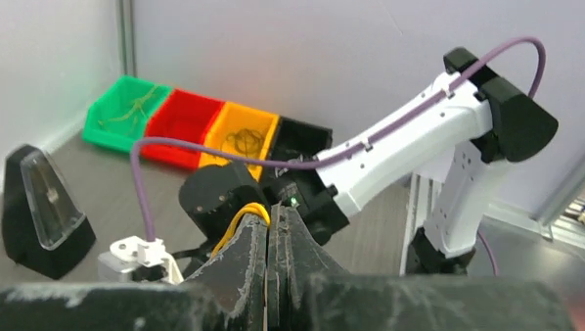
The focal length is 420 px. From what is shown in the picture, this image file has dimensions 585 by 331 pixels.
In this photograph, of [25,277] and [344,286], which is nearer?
[344,286]

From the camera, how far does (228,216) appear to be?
0.380 m

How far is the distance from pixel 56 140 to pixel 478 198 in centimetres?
80.0

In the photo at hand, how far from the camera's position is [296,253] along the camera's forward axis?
9.5cm

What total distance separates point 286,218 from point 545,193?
3.189ft

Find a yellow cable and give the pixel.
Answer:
(259, 211)

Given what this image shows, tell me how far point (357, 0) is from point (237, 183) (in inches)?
21.86

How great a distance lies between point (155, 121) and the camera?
2.778 feet

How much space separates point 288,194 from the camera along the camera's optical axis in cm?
44.7

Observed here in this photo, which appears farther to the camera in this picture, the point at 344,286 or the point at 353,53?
the point at 353,53

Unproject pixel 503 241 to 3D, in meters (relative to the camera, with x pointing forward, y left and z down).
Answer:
(0.880, -0.433, 0.156)

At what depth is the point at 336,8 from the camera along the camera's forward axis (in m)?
0.814

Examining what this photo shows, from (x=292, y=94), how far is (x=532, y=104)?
590mm

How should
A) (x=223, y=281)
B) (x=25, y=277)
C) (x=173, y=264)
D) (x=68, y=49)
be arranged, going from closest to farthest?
(x=223, y=281) < (x=173, y=264) < (x=25, y=277) < (x=68, y=49)

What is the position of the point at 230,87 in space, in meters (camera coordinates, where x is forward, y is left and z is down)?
(0.992, 0.147, -0.184)

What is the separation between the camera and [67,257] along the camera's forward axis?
24.82 inches

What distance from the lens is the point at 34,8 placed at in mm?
704

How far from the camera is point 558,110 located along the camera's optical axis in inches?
31.99
